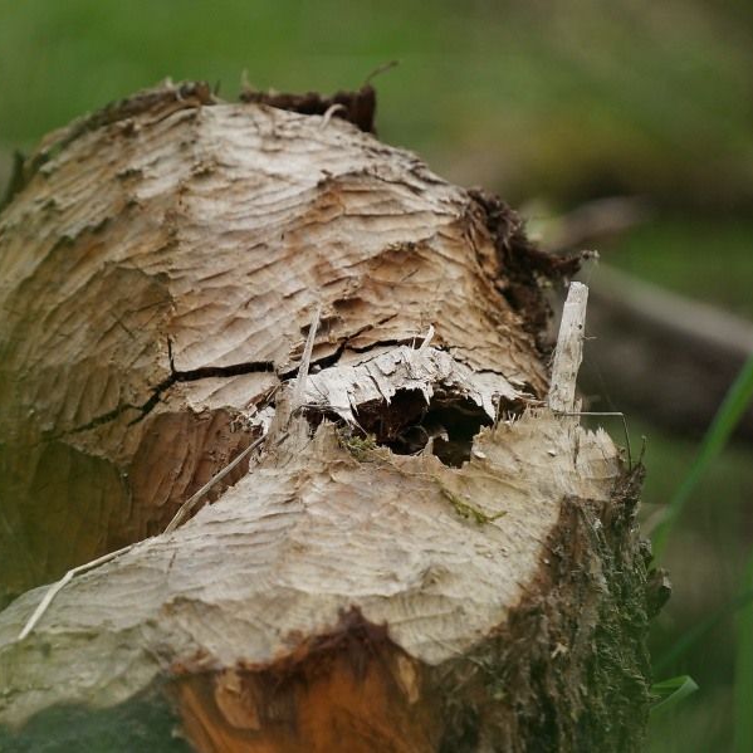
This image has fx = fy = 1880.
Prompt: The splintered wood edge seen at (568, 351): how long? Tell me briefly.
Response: close to 1.8 in

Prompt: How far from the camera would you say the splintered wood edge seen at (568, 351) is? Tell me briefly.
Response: Its depth is about 26.3 in.

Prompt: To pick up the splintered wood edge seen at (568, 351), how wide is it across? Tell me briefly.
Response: 0.4 in wide.

